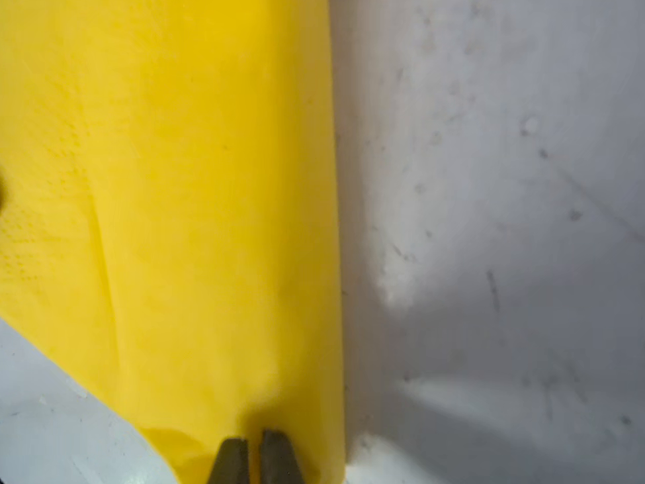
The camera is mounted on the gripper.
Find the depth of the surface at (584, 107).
I'd estimate 0.069 meters.
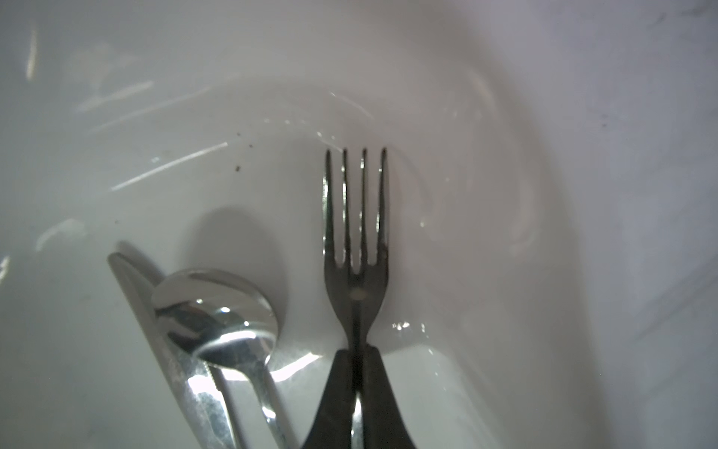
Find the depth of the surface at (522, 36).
I'd estimate 0.081 meters.
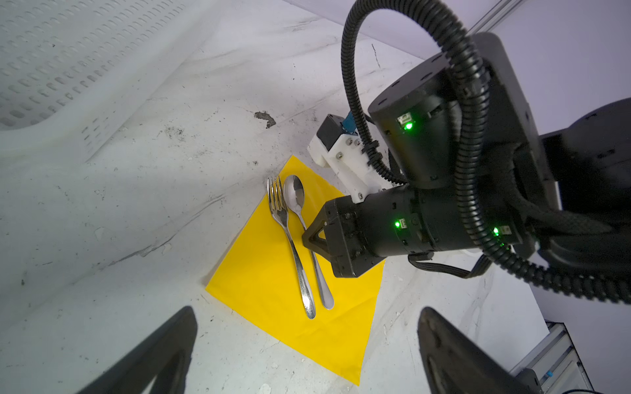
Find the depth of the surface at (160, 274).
I'd estimate 0.213 meters.
